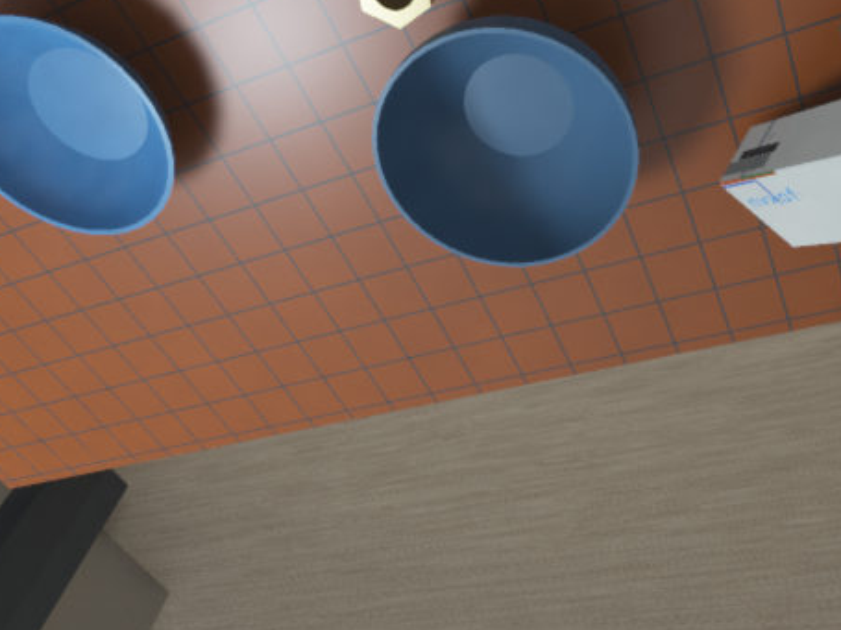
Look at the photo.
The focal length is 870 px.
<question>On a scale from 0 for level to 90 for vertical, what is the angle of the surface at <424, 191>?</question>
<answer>70 deg</answer>
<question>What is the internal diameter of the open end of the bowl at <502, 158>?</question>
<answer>11.7 centimeters</answer>
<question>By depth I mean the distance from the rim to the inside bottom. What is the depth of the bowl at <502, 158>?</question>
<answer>5.1 centimeters</answer>
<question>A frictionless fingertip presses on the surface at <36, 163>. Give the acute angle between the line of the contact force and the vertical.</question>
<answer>48 deg</answer>
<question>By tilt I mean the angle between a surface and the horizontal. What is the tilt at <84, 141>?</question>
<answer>0 deg</answer>
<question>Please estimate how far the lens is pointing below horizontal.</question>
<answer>47 deg</answer>
